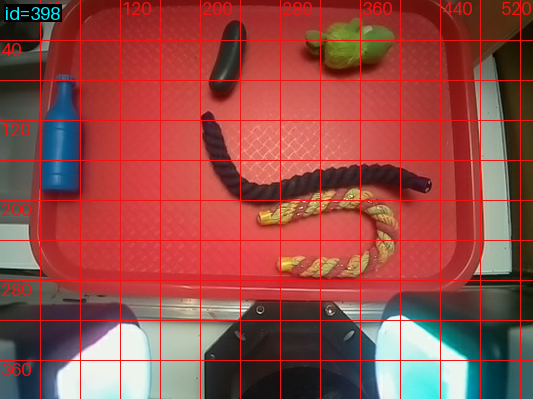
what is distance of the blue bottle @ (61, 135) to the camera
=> Roughly 26.7 cm.
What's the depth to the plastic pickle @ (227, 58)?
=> Roughly 28.8 cm.
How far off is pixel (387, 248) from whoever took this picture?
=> Roughly 28.1 cm.
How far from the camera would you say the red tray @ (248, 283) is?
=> Roughly 27.3 cm.
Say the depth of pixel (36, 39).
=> Roughly 30.3 cm.
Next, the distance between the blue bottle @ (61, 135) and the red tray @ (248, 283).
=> Roughly 21.3 cm.
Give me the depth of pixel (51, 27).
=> Roughly 31.3 cm.
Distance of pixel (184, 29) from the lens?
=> Roughly 31.1 cm.
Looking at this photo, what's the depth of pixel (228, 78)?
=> Roughly 28.8 cm.
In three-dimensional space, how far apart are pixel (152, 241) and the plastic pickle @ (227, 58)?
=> Roughly 18.2 cm.
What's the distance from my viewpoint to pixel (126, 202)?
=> Roughly 28.8 cm.
